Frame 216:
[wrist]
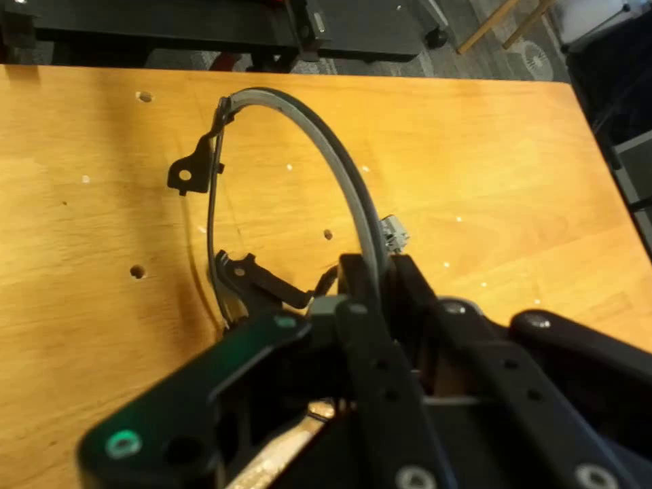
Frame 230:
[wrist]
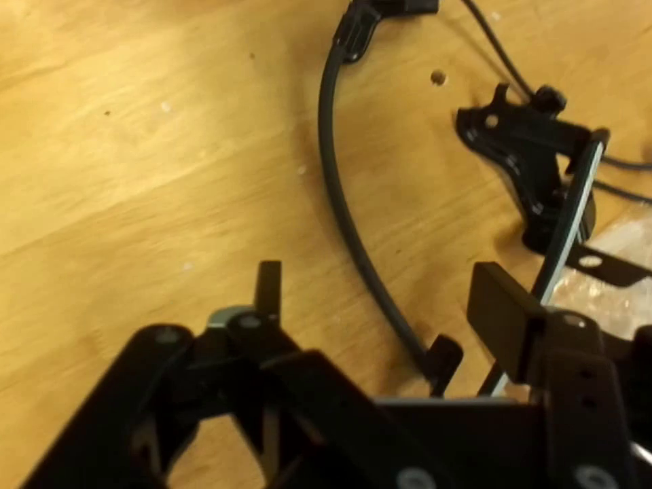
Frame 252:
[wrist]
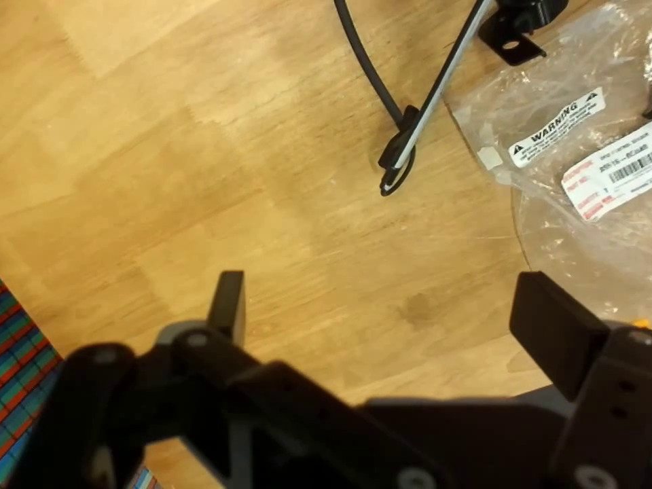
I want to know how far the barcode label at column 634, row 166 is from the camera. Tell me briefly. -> The depth is 0.419 meters.
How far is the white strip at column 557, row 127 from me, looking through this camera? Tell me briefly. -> The depth is 0.417 meters.
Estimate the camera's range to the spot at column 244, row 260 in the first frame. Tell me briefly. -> It's about 0.355 meters away.
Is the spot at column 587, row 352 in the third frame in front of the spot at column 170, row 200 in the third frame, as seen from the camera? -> yep
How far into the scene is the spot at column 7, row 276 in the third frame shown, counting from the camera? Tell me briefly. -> It's 0.513 meters away.
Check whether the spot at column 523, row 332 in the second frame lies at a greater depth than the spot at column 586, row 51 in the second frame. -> nope
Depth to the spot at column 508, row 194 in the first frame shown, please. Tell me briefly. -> Around 0.565 meters.
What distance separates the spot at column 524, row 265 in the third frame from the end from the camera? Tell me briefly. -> Approximately 0.536 meters.
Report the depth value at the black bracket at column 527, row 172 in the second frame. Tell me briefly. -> Approximately 0.306 meters.
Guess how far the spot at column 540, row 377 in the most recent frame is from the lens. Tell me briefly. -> That's 0.502 meters.
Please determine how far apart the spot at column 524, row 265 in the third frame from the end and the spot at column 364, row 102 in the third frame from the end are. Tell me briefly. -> approx 0.239 meters
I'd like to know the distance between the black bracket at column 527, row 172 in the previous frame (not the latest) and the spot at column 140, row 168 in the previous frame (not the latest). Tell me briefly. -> That's roughly 0.225 meters.
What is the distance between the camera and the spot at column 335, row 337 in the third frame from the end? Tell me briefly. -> 0.122 meters, roughly.
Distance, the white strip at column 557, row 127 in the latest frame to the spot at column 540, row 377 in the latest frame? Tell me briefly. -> That's roughly 0.242 meters.
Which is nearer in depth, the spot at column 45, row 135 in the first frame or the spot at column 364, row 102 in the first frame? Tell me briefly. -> I'd say the spot at column 45, row 135 in the first frame.
